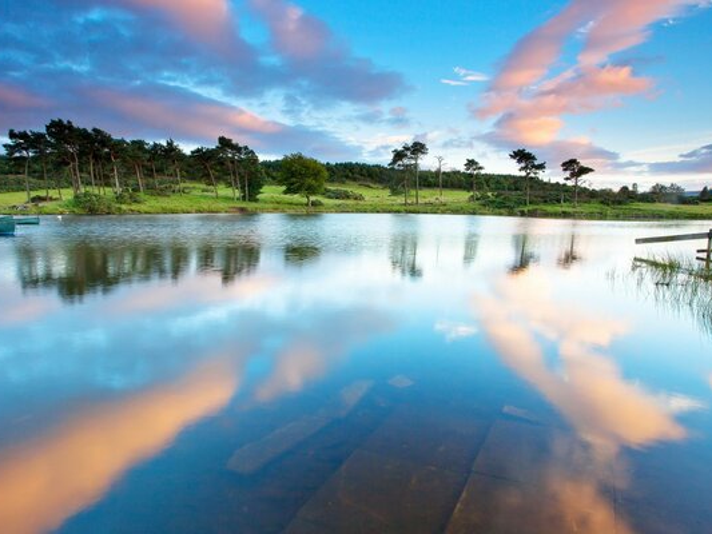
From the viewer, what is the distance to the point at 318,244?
29.0m

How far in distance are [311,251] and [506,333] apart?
16325 mm

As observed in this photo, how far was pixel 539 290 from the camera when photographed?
53.1 ft

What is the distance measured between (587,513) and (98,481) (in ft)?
17.3

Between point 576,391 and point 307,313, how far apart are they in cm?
708

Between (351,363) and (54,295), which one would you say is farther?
(54,295)

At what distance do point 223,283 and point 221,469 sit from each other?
38.0 feet

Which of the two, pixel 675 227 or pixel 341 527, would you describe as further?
pixel 675 227

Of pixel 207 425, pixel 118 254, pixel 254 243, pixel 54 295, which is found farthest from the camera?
pixel 254 243

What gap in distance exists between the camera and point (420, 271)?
64.1ft

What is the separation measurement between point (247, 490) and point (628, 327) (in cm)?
1100

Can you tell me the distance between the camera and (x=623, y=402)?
7.10m

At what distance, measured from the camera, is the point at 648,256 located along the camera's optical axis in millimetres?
23658

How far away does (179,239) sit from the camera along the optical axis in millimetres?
30264

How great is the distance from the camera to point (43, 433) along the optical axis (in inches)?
221

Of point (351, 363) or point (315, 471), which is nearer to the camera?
point (315, 471)

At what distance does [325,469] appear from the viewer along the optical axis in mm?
4848

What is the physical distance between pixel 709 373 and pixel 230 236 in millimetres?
29872

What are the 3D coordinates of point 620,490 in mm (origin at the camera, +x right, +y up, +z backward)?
(2895, -2458, -4726)

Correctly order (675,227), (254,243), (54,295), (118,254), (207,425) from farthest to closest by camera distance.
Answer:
(675,227)
(254,243)
(118,254)
(54,295)
(207,425)

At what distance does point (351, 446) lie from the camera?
5.34 m

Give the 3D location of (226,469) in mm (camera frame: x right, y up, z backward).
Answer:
(-1520, -2365, -4851)

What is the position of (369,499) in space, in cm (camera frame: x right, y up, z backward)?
(13, -241, -435)
